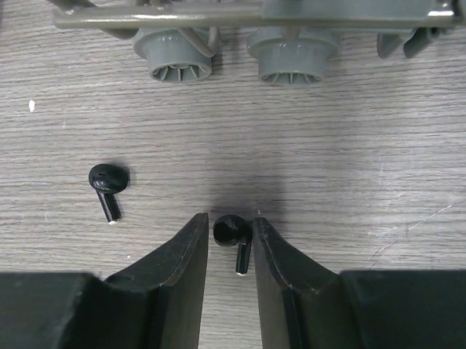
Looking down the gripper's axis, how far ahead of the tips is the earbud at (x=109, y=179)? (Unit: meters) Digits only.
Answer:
0.017
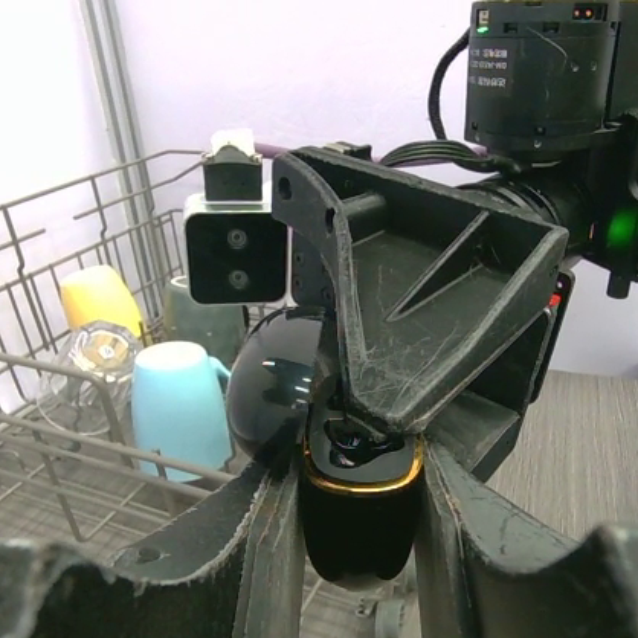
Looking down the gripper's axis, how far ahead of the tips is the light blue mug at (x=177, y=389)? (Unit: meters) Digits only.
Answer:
0.221
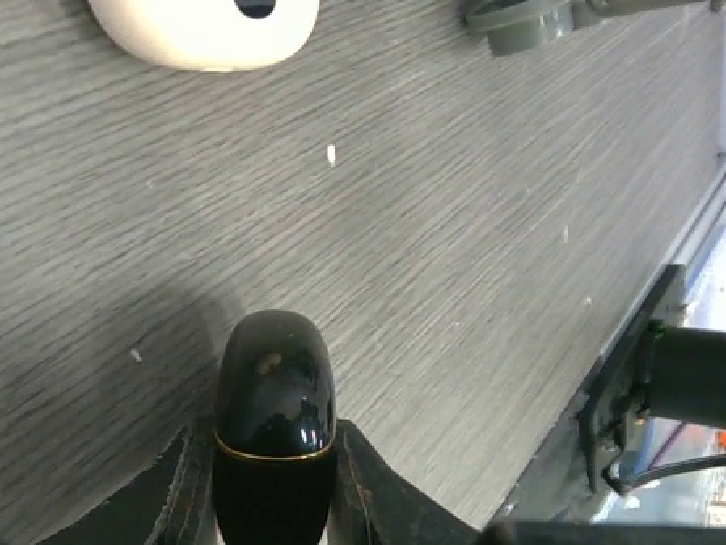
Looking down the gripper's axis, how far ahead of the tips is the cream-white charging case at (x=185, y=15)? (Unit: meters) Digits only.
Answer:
0.034
